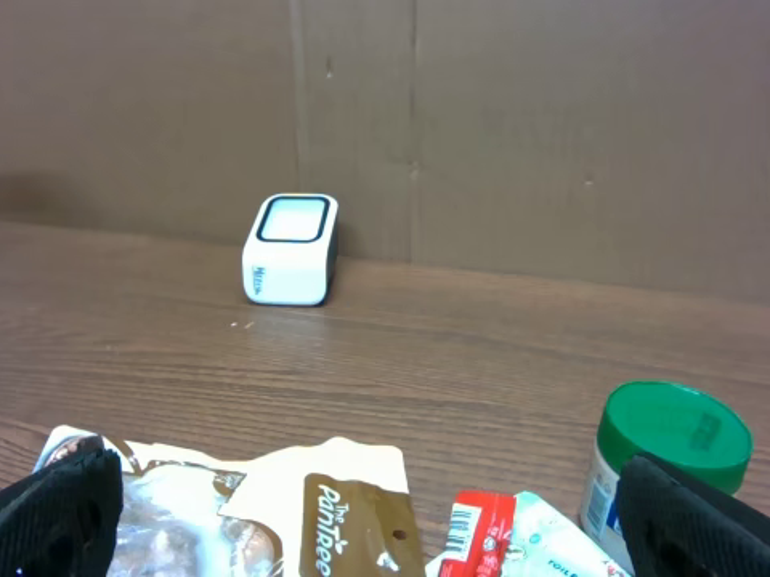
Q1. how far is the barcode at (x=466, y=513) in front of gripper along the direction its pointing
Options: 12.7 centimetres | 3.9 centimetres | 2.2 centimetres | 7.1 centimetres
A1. 12.7 centimetres

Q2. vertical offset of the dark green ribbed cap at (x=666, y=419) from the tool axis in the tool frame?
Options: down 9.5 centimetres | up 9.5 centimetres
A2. down 9.5 centimetres

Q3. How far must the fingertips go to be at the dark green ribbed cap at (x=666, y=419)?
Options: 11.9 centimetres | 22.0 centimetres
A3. 22.0 centimetres

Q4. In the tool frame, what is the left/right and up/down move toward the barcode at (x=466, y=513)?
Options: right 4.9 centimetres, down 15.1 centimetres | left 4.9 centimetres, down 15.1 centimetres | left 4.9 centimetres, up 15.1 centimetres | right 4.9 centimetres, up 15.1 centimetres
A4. right 4.9 centimetres, down 15.1 centimetres

